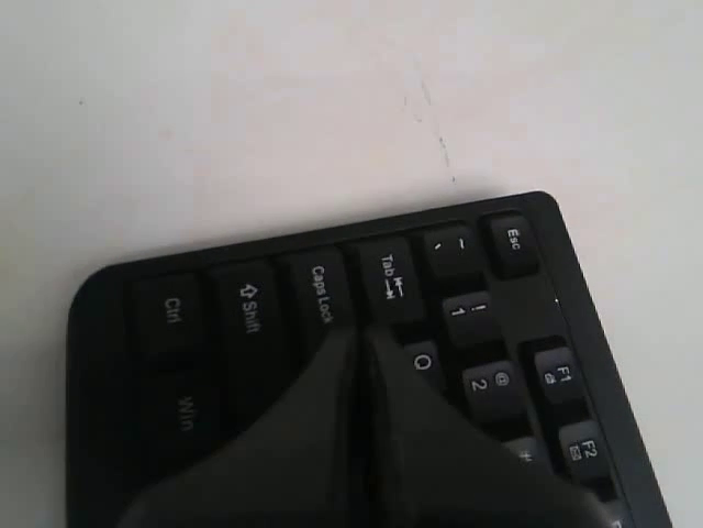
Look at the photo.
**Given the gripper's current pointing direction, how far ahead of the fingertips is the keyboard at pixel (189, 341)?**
1.7 cm

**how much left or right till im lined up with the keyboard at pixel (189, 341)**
4.1 cm to the left

